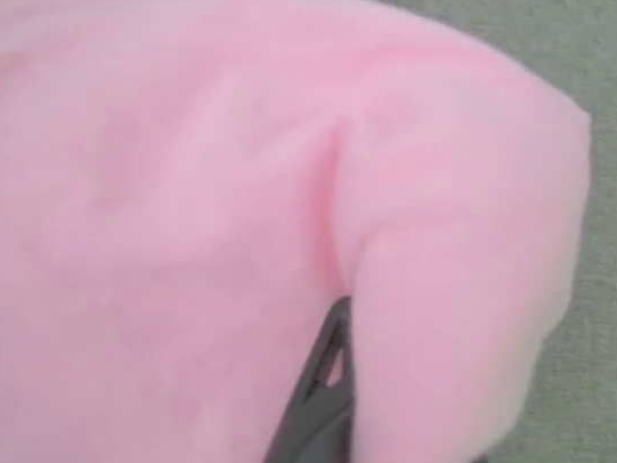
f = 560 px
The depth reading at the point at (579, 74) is 206 millimetres.
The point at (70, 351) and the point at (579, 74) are 200 millimetres apart.
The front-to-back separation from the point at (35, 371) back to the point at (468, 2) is 36 millimetres.
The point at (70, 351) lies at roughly 172 millimetres from the camera.
